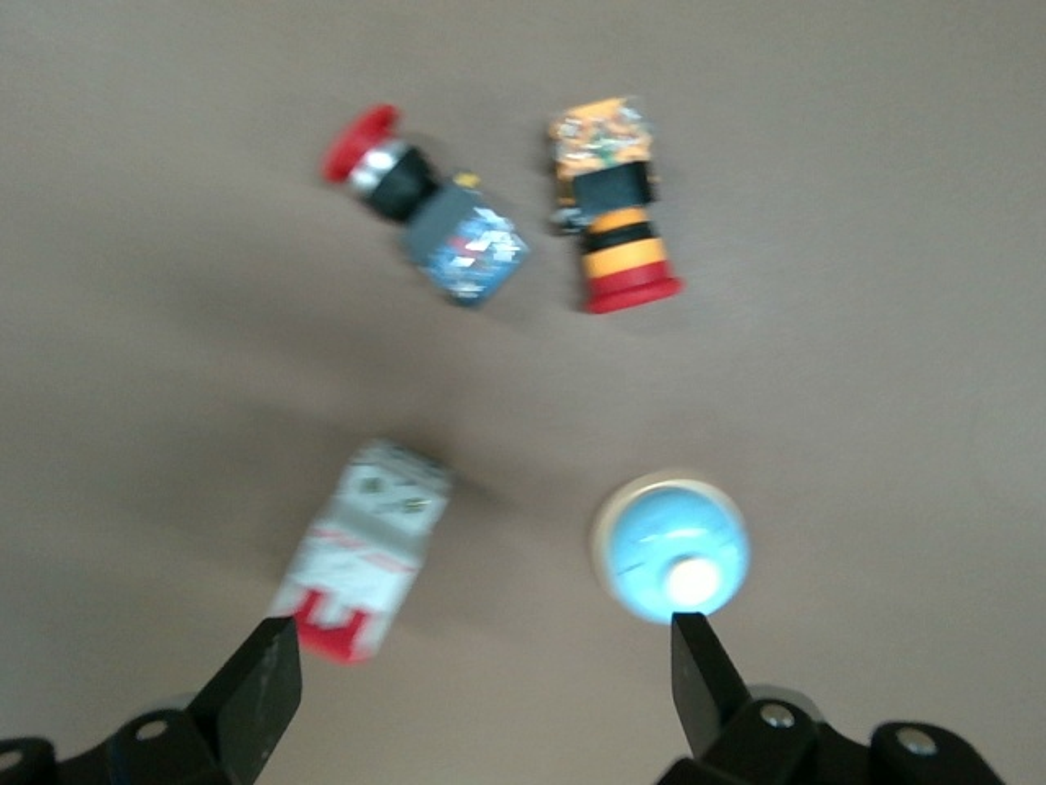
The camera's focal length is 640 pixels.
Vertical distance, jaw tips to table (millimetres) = 122
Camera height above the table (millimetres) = 272
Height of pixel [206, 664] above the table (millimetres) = 0
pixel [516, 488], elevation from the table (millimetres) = 0
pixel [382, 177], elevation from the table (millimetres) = 30
